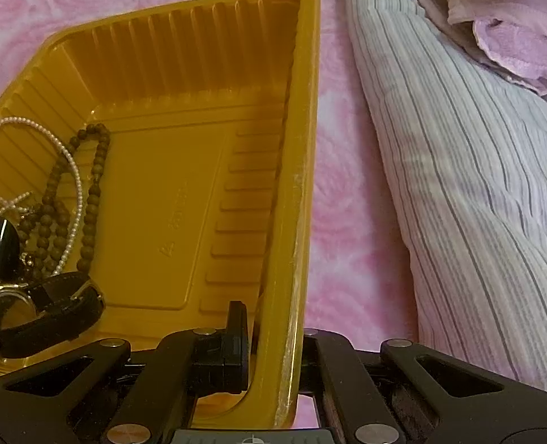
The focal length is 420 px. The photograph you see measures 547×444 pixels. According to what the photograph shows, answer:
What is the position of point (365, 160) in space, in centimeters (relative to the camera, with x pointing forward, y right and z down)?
(38.4, 8.6, -5.7)

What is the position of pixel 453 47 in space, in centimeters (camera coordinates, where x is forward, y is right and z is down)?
(36.2, 17.8, -16.8)

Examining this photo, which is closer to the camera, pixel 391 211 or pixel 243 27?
pixel 243 27

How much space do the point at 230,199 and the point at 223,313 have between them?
0.068m

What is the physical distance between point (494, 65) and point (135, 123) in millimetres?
331

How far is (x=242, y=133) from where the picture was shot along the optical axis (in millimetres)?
261

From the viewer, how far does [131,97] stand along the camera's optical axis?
0.304 meters

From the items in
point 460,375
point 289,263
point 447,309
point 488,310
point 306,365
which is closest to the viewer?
point 460,375

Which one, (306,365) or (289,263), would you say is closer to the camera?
(306,365)

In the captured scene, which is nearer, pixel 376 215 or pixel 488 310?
pixel 488 310

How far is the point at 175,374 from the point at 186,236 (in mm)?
148

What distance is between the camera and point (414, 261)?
282 mm

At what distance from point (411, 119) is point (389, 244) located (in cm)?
10.3

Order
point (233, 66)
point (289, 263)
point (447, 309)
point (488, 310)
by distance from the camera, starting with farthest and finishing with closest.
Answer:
point (233, 66)
point (447, 309)
point (488, 310)
point (289, 263)

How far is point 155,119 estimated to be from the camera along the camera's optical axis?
287 millimetres

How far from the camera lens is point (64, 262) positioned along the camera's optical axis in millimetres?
218

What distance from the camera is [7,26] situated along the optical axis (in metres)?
0.325

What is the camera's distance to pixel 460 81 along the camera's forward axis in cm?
32.2

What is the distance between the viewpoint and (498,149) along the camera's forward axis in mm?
274

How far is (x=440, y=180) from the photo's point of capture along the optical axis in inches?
10.90

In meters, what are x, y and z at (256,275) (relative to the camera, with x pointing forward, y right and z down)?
(0.198, -0.008, 0.025)

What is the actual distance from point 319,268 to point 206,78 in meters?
0.160

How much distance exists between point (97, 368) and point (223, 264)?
0.440 feet
